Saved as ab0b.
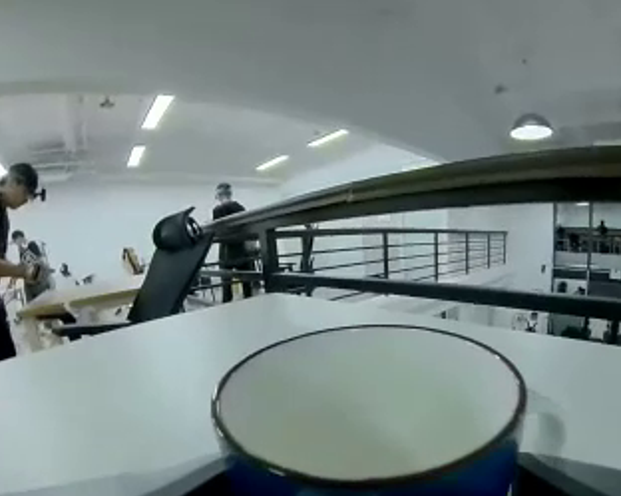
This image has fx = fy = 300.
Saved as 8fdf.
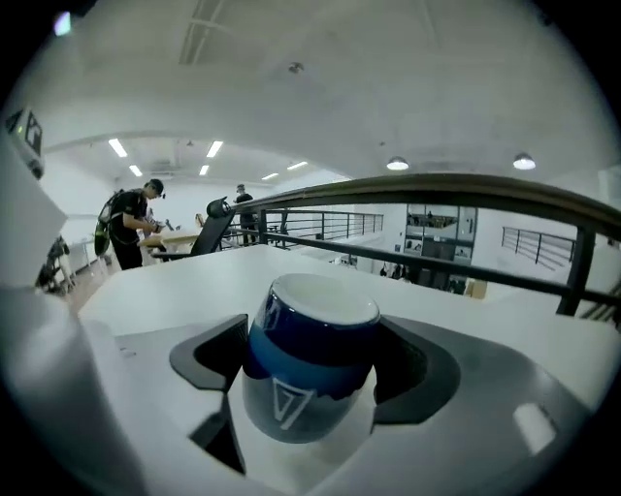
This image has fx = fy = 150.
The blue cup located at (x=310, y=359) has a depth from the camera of 7 centimeters.
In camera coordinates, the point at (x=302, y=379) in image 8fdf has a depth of 7 centimeters.
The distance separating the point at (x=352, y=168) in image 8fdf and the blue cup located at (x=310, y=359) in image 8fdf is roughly 469 centimeters.
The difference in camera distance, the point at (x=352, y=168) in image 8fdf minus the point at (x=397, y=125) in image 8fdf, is 122 centimeters.
